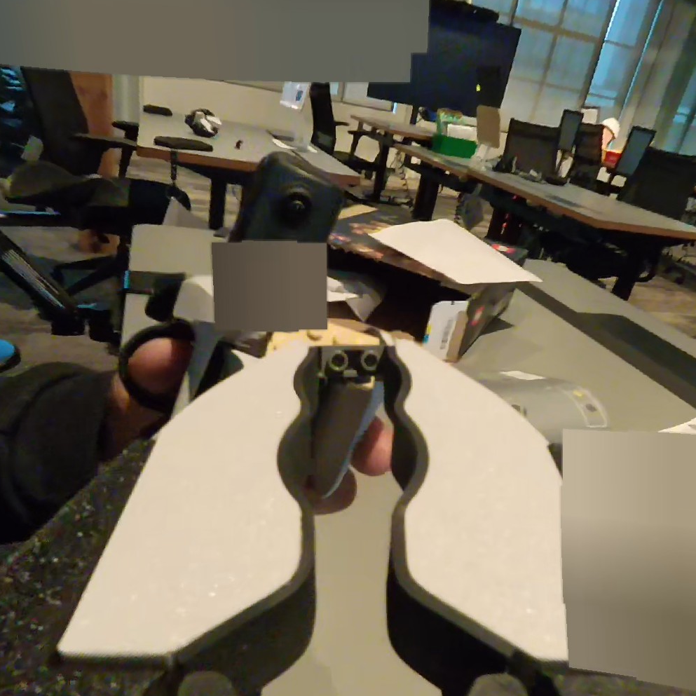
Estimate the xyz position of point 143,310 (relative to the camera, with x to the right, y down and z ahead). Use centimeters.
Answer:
(-20.7, -3.6, 57.9)

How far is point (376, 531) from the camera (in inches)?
13.31

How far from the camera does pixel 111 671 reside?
0.195ft

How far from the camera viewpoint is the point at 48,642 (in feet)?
0.203

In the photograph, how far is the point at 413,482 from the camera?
0.086m

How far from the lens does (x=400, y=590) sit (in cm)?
7.0

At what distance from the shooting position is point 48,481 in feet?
0.923

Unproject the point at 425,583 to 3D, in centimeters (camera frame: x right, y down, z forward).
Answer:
(1.0, 3.0, 6.9)

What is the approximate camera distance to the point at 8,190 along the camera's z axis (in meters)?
0.597

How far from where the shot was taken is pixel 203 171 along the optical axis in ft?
6.364

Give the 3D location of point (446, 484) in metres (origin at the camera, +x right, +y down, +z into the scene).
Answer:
(0.015, 0.021, 0.085)

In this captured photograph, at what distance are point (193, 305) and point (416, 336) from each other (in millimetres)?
474

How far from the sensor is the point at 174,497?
8.2 cm
